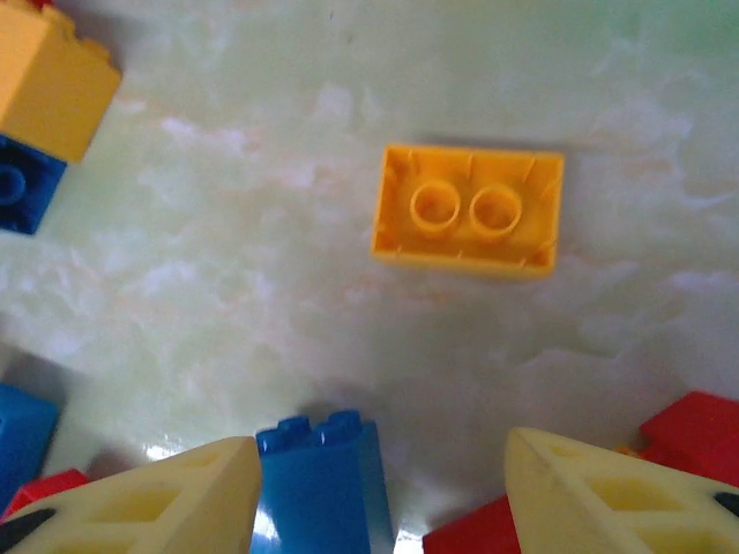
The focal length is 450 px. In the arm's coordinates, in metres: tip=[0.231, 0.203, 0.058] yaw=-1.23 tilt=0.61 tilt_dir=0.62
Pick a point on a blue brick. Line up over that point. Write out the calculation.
Blue brick: pixel (318, 485)
Going straight down, the gripper lands at: (409, 418)
Error right in the picture ≈ -0.019 m
Error up in the picture ≈ -0.010 m
Picture right, in the arm's axes = (cos(yaw), sin(yaw)) = (cos(-1.23), sin(-1.23)) = (0.334, -0.942)
Picture up, in the arm's axes = (-sin(yaw), cos(yaw)) = (0.942, 0.334)
Move = error right * picture right + error up * picture up = -0.019 * (0.334, -0.942) + (-0.010) * (0.942, 0.334) = (-0.016, 0.015) m
New position = tip + move = (0.231, 0.203) + (-0.016, 0.015) = (0.215, 0.218) m
Length of the move = sqrt((-0.016)^2 + 0.015^2) = 0.022 m
Lined up before moving (within 0.02 m)? 0.022 >= 0.02, so no
